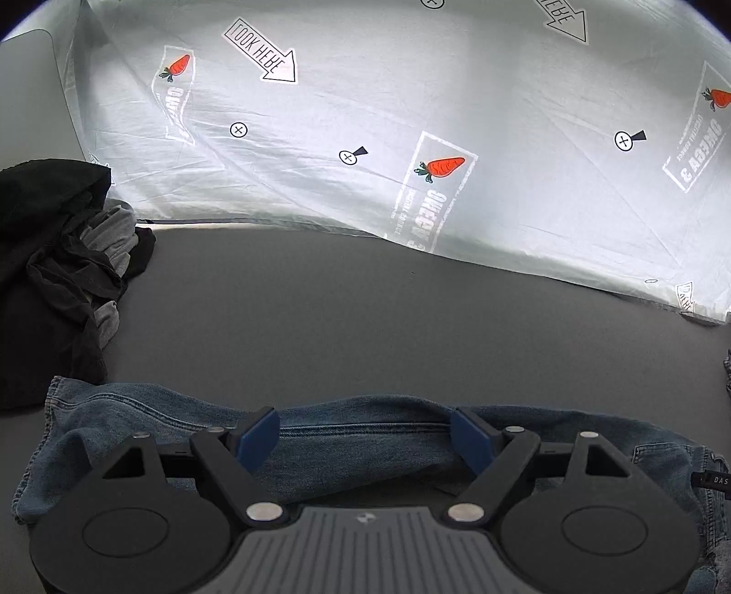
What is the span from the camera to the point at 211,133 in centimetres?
46.3

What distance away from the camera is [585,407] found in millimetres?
346

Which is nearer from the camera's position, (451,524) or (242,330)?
(451,524)

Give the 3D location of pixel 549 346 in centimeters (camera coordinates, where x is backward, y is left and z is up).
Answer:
(-41.5, -25.3, -1.8)

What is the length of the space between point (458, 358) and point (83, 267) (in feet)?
1.789

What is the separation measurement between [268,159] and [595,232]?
0.537 m

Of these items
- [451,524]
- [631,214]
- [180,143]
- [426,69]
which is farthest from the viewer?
[180,143]

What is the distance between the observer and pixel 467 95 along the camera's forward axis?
33.9 cm

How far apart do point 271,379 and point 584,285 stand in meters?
0.541

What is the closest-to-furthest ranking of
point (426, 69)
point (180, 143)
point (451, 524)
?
point (451, 524), point (426, 69), point (180, 143)

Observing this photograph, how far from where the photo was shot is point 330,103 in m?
0.395

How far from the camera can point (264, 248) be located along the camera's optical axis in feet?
1.769

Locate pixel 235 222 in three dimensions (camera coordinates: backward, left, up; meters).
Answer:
(-0.593, 0.244, 0.210)

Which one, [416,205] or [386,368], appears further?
[416,205]

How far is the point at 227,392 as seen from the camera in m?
0.344

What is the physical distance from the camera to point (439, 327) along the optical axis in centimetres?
42.9

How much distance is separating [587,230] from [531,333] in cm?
20.0

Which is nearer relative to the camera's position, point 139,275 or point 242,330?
point 242,330

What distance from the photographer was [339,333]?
1.356ft

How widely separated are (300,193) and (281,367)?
1.022 feet

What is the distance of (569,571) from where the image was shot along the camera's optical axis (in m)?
0.038

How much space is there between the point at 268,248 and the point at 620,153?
1.840 feet

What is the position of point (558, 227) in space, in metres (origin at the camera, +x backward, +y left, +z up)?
(-0.445, -0.300, 0.162)
